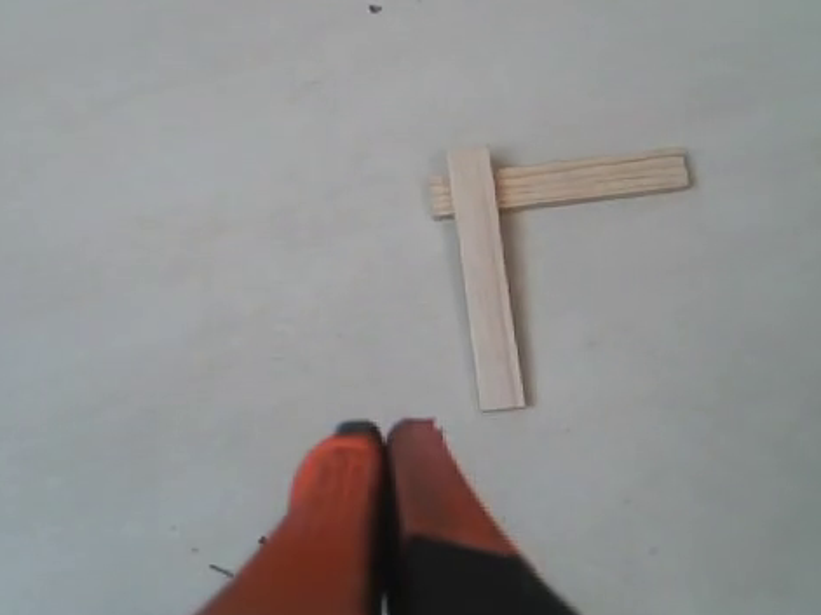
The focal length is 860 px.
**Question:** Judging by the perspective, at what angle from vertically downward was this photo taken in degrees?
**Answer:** 17

